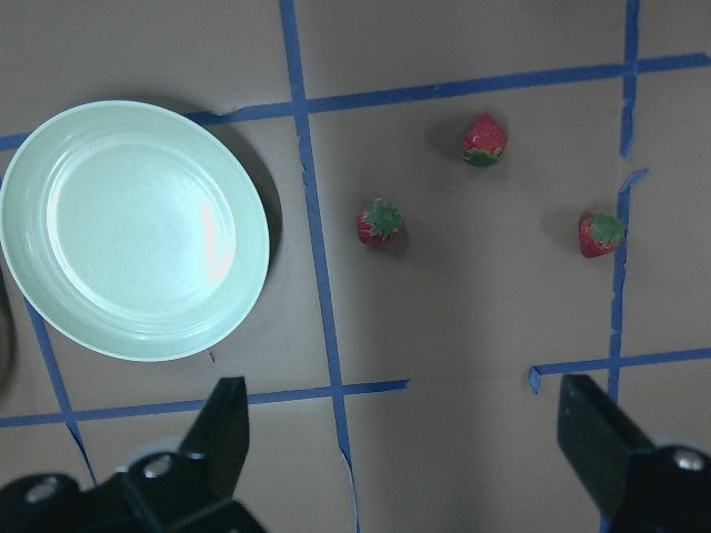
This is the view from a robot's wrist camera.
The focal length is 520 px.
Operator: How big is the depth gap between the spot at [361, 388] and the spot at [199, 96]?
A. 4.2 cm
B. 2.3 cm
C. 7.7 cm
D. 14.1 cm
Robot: C.
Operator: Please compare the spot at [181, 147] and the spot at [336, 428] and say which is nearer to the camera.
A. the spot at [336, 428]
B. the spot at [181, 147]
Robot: B.
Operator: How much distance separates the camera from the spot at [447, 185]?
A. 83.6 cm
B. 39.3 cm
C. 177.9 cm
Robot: B.
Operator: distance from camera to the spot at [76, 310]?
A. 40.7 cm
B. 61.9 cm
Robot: A.
